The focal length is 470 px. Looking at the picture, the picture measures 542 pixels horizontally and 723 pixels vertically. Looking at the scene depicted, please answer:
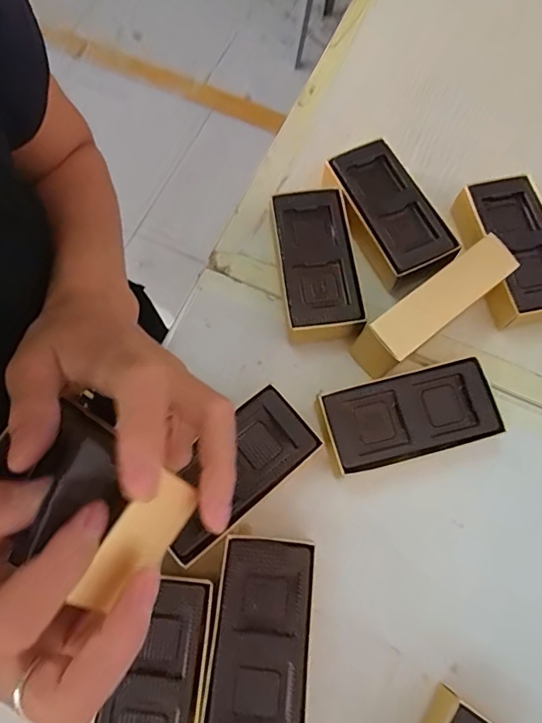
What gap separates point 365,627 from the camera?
11.77 inches

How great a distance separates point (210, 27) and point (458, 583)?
194.6cm

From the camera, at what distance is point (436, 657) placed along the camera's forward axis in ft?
0.957

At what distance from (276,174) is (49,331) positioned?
25.9 centimetres

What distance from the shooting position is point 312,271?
1.113ft

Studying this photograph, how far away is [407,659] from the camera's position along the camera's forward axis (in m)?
0.291

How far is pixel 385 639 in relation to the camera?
0.970 feet

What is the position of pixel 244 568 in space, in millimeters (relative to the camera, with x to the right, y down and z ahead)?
(-16, 123, 278)

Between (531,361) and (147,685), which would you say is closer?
(147,685)

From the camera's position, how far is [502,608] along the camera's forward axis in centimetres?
30.4

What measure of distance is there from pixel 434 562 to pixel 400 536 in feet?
0.090

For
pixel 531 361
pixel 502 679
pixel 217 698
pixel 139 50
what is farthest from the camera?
pixel 139 50

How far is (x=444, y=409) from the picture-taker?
31.4 cm

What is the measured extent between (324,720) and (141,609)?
19.0 centimetres

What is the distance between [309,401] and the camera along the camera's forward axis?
1.105 feet

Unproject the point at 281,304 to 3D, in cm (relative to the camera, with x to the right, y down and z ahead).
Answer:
(0.8, -4.4, 36.4)

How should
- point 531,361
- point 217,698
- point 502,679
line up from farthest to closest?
1. point 531,361
2. point 502,679
3. point 217,698

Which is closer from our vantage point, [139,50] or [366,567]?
[366,567]

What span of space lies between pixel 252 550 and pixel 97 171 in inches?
11.81

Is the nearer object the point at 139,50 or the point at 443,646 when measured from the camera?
the point at 443,646

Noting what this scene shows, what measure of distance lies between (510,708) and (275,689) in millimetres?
148

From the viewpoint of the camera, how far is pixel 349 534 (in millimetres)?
315

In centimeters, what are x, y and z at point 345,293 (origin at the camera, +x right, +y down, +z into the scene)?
(5.4, -4.9, 33.6)
